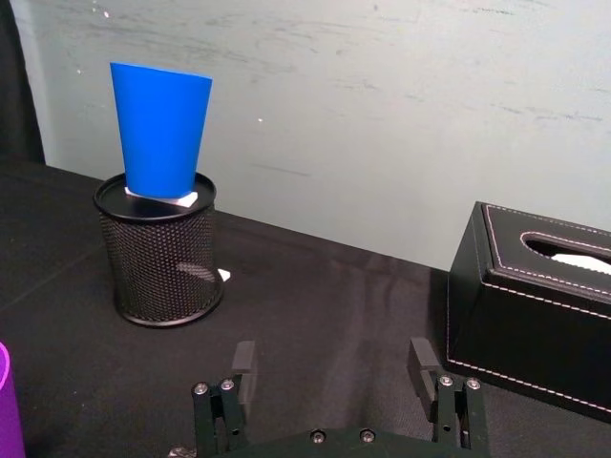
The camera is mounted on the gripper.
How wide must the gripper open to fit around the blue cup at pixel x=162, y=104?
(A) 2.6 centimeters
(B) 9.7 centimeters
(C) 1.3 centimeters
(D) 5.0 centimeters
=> D
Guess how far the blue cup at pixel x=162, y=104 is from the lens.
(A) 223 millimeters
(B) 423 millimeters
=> A
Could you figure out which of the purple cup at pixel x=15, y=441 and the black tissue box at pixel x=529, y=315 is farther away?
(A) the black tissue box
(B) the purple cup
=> A
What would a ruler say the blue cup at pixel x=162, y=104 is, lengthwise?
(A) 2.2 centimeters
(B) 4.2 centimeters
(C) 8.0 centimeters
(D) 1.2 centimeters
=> C
